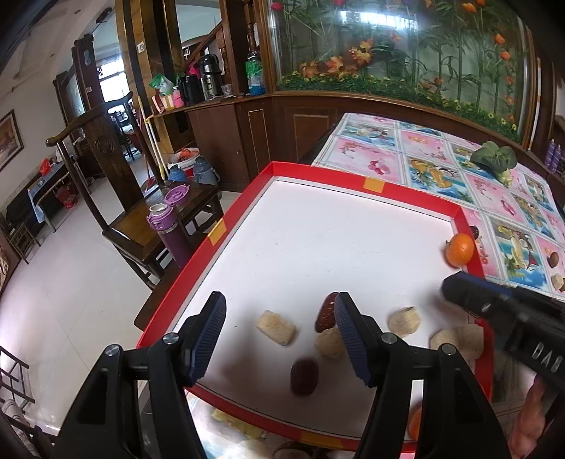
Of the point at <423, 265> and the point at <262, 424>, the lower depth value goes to the point at <262, 424>.
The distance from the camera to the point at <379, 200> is 9.9 in.
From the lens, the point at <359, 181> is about 9.8 in away.
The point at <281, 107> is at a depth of 47.7 in.
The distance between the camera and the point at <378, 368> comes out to 2.5 in.
